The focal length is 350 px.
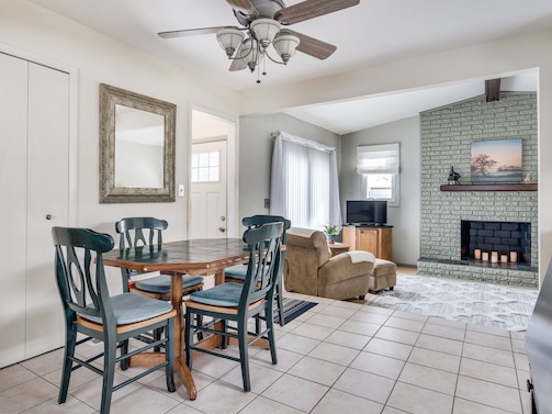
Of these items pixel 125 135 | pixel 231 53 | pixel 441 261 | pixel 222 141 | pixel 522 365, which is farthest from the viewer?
pixel 441 261

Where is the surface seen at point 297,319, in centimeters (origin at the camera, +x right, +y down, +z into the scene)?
(19, 102, 331)

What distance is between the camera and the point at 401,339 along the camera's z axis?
9.51ft

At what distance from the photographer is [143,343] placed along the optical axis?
2663 mm

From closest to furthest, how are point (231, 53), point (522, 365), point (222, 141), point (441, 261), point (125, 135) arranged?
point (231, 53), point (522, 365), point (125, 135), point (222, 141), point (441, 261)

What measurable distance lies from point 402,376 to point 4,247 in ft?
8.74

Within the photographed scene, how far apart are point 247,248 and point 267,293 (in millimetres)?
350

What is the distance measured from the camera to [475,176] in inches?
255

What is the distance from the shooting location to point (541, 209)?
9.80 feet

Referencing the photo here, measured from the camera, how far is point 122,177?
2943mm

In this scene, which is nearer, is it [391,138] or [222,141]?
[222,141]

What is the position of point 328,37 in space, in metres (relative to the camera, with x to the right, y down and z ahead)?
(0.43, -1.41, 2.96)

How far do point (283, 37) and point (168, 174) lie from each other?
5.92 feet

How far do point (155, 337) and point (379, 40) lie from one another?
293 centimetres

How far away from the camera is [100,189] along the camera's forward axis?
275cm

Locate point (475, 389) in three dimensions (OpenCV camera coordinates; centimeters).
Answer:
(114, 105, 218)

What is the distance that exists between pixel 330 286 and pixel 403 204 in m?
3.66

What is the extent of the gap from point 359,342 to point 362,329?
0.89 ft

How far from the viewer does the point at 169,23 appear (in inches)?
103

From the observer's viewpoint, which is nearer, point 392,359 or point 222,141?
point 392,359

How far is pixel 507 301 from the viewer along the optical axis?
480 cm

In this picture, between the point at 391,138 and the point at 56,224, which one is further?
the point at 391,138

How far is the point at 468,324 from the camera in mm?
3322
